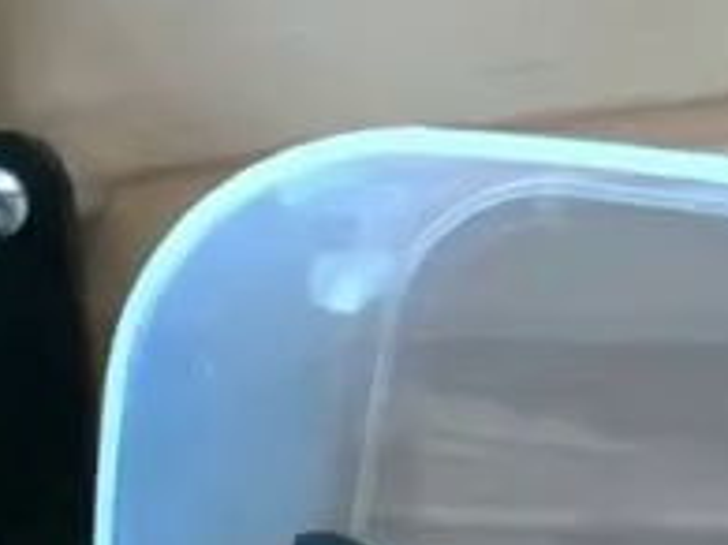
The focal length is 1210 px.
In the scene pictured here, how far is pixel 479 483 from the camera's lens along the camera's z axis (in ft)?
0.63

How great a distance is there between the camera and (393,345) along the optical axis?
7.56 inches

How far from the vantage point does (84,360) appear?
178mm

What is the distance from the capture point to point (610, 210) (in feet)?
0.60

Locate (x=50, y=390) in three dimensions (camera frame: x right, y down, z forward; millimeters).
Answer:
(-46, 17, 176)

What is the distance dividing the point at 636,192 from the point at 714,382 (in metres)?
0.03

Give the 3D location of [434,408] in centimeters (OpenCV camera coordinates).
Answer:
(1.0, 2.1, 19.3)

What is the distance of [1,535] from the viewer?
17.9 cm

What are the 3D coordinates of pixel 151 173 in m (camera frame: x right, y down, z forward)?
(-0.035, -0.016, 0.196)

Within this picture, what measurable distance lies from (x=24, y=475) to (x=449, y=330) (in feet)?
0.22

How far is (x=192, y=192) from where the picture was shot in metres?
0.20

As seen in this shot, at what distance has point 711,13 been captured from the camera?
176 mm

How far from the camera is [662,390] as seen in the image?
0.607ft

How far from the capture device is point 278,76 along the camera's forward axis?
19.0 cm
